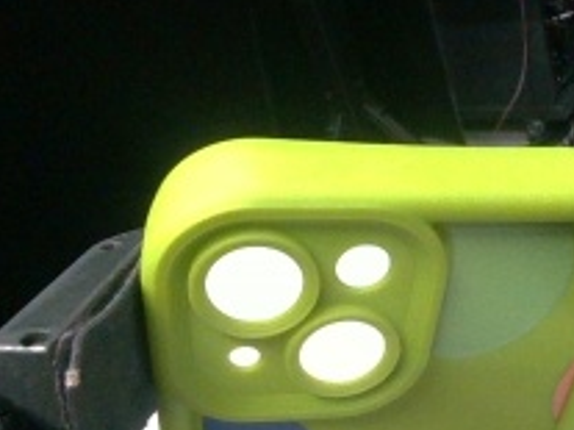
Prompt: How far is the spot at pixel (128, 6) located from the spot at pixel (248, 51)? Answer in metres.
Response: ~0.323 m

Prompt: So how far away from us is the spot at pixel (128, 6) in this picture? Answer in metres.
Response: ~1.235 m

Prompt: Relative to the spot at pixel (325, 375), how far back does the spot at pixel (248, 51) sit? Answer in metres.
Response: ~1.387 m

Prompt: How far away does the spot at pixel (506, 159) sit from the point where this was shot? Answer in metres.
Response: ~0.079 m

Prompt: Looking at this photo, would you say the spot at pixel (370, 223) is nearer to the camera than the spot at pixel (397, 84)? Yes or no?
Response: yes

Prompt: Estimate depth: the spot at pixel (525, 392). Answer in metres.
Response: ~0.088 m

